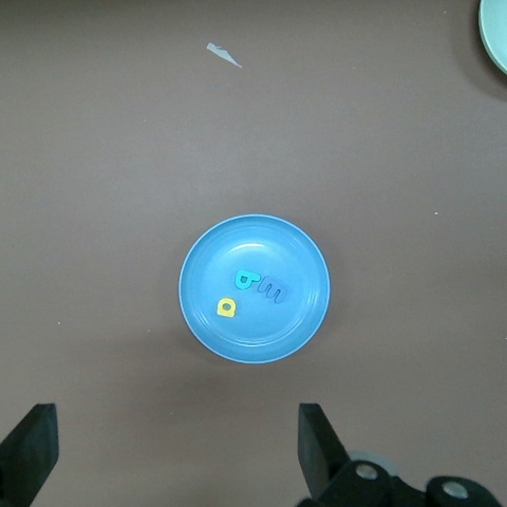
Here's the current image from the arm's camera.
Prompt: How far does the TCP still need to travel forward to reach the level of the blue plate seen at 292,322? Measure in centimeters.
Response: 38.3 cm

Prompt: If the gripper were to line up with the blue plate seen at 292,322, would it shift left or right?
Response: Right

